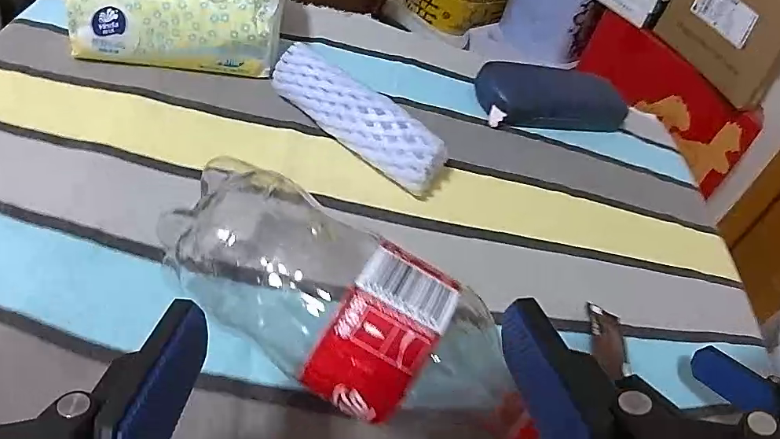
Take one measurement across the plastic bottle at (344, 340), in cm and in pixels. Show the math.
Actual span: about 5.3 cm
Edges: (315, 391), (400, 248)
Span in pixels = sqrt((400 - 315)^2 + (391 - 248)^2) = 166 px
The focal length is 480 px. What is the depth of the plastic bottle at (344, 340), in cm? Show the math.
Distance from the camera = focal length * actual span / span in pixels = 480 * 5.3 / 166 = 15.3 cm
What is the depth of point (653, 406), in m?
0.068
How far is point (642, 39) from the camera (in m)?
0.773
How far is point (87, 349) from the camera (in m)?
0.153
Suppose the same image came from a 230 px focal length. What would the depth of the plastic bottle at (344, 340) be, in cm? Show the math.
Distance from the camera = focal length * actual span / span in pixels = 230 * 5.3 / 166 = 7.3 cm
